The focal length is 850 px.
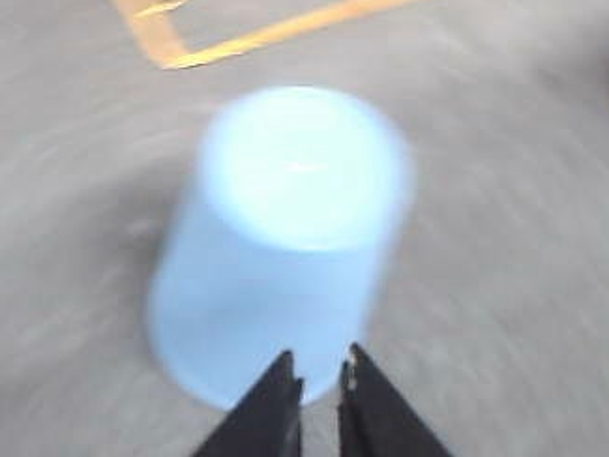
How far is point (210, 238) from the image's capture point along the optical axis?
10.00 inches

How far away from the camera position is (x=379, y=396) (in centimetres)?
11.0

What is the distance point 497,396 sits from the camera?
33.9 centimetres

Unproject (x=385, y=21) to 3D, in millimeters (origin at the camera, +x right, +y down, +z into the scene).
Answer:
(41, -104, 422)

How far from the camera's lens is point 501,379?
0.343 meters

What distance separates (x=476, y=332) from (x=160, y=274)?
5.13 inches

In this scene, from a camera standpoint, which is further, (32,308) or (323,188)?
(32,308)

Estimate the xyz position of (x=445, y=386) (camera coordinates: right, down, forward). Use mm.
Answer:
(55, 62, 338)

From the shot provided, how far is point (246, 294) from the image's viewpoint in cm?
26.3

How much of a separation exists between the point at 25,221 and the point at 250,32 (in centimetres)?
13.9

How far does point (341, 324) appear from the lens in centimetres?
29.4

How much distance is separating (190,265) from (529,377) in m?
0.153

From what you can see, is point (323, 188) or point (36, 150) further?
point (36, 150)

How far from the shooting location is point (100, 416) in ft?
1.020

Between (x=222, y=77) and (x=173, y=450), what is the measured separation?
16.9 centimetres

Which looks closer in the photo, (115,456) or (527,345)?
(115,456)

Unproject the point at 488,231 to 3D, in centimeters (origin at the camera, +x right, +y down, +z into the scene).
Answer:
(8.1, 0.1, 37.5)

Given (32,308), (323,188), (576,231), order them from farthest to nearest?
(576,231)
(32,308)
(323,188)

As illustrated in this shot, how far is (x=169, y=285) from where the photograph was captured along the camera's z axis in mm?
299

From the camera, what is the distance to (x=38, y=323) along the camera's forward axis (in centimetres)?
32.3

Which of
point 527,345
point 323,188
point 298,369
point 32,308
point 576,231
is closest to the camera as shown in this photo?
point 323,188

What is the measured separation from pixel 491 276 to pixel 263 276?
14.6cm

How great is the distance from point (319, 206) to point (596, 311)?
177 millimetres
